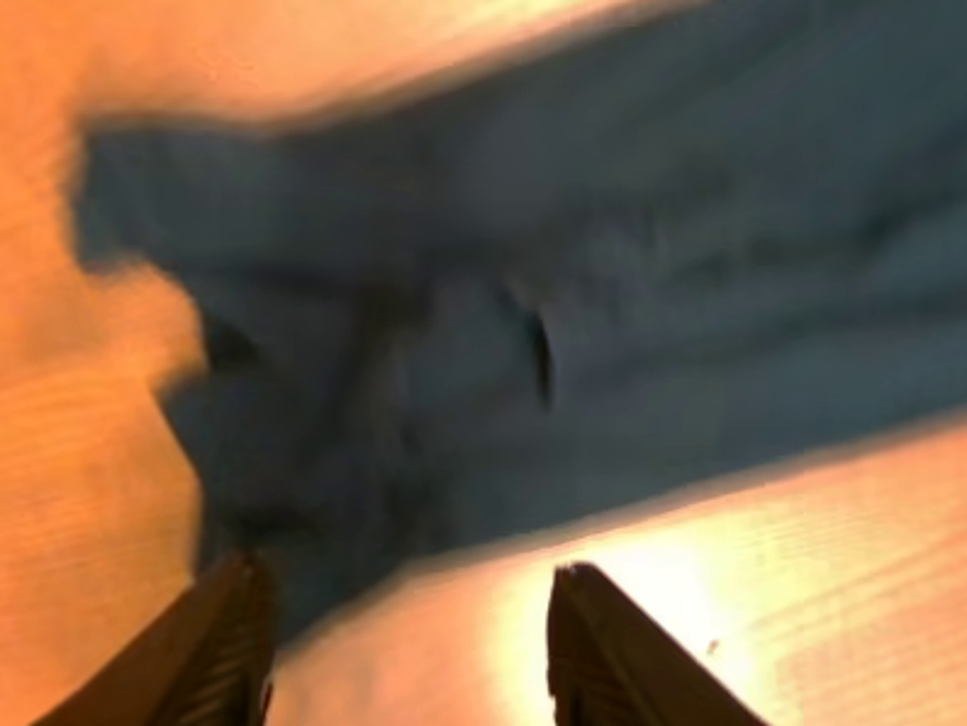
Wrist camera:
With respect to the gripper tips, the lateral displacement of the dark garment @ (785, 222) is 6 inches right.
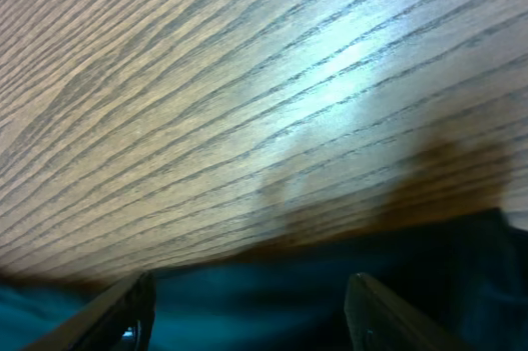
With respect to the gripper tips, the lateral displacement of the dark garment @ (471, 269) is 3 inches right.
